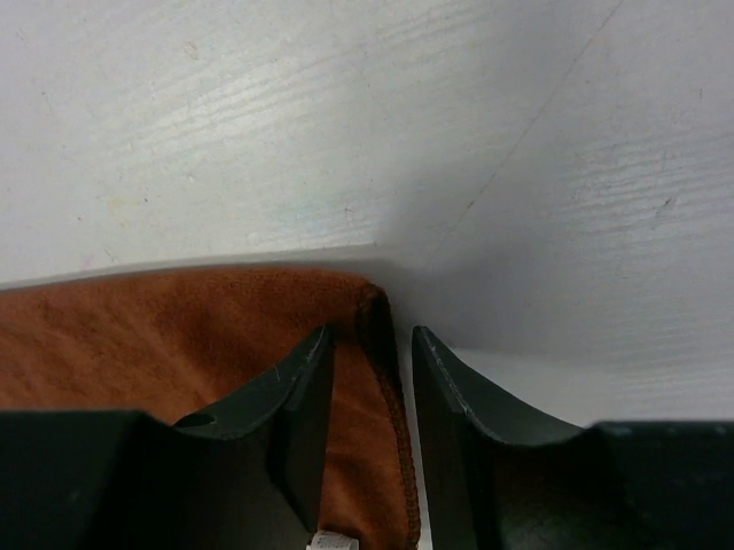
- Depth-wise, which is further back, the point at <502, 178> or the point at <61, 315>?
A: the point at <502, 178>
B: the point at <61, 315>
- B: the point at <61, 315>
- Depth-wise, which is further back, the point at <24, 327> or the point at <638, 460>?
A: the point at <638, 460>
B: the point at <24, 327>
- B: the point at <24, 327>
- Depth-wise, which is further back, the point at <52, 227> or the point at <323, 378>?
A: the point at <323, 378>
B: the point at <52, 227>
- B: the point at <52, 227>
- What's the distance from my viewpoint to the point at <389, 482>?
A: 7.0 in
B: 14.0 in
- A: 7.0 in
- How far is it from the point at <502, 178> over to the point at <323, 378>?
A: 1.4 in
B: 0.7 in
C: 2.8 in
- C: 2.8 in
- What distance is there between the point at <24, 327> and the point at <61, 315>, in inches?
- 1.1 in
